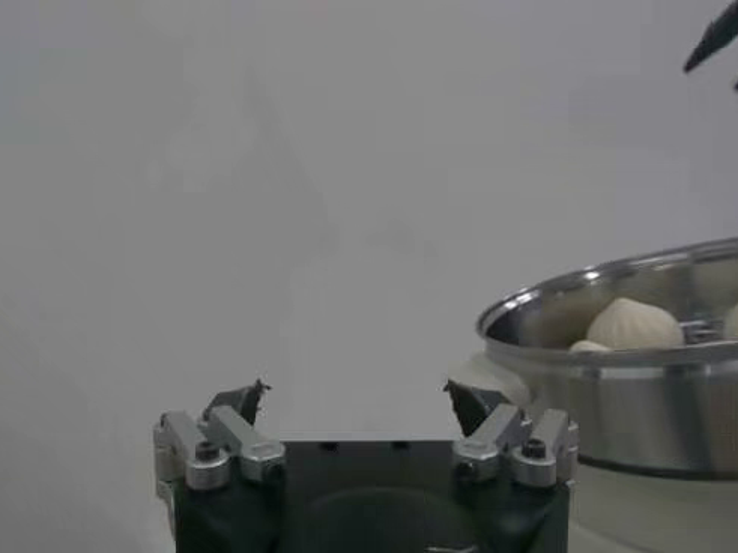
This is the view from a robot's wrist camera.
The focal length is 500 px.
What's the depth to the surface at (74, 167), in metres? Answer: 0.581
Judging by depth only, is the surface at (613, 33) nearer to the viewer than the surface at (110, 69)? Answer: no
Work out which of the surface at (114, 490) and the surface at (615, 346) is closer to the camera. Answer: surface at (615, 346)
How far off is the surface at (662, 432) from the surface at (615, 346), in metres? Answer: 0.160
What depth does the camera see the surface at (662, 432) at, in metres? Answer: 0.283
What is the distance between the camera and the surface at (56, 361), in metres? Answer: 0.596
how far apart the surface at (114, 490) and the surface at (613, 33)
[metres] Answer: 0.904
